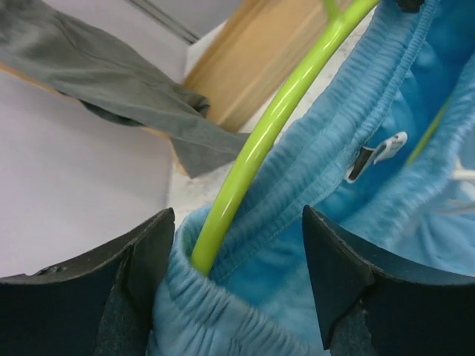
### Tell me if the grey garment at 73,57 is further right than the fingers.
No.

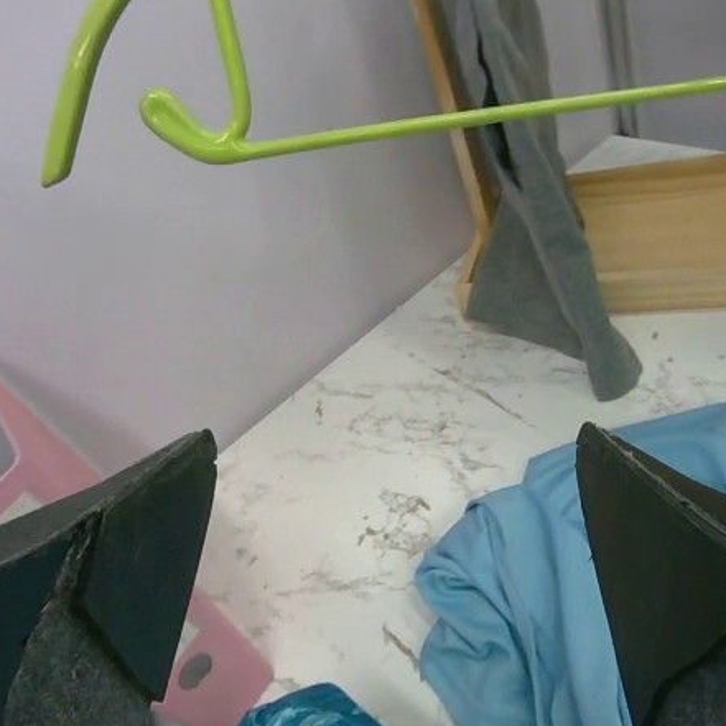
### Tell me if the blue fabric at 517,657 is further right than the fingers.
Yes.

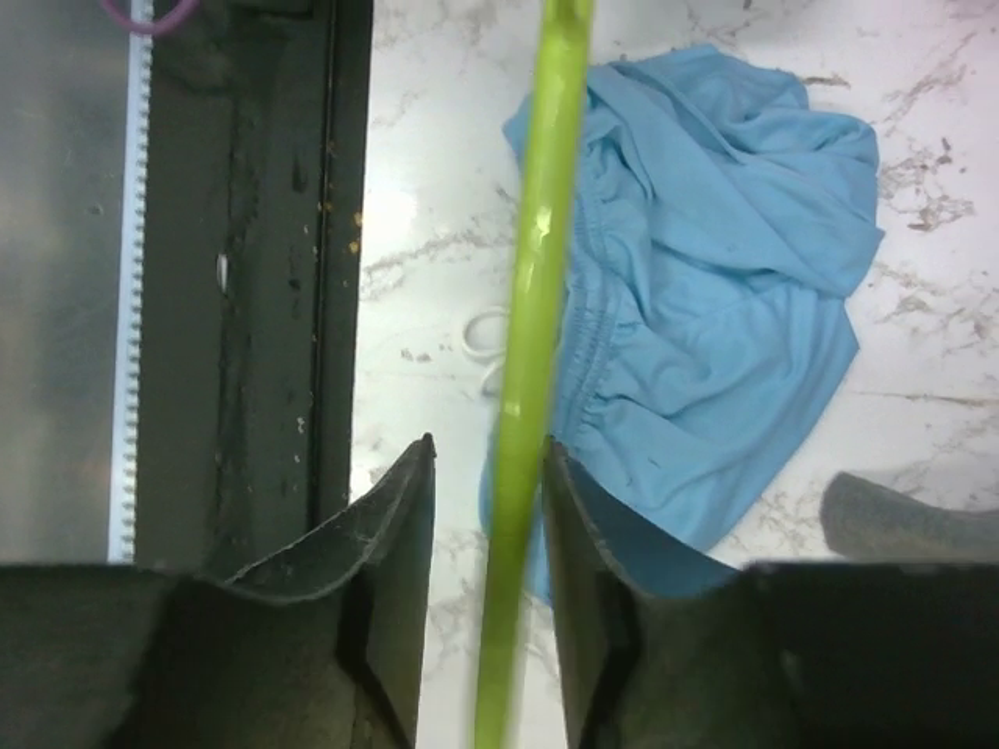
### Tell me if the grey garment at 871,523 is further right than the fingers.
Yes.

